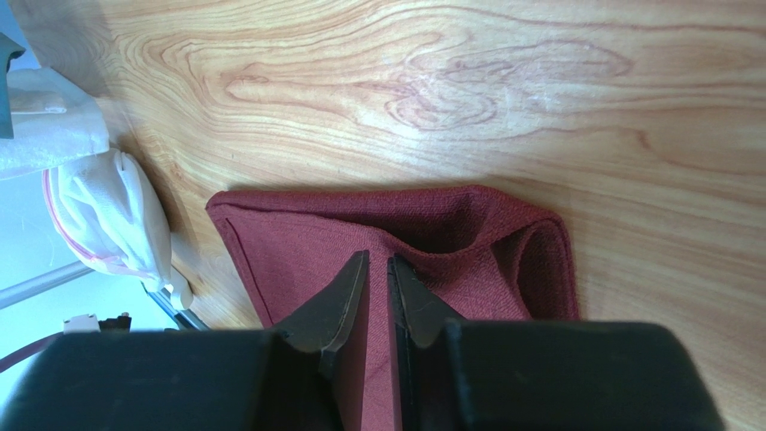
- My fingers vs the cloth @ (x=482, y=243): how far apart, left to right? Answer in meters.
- From here, 0.037 m right.
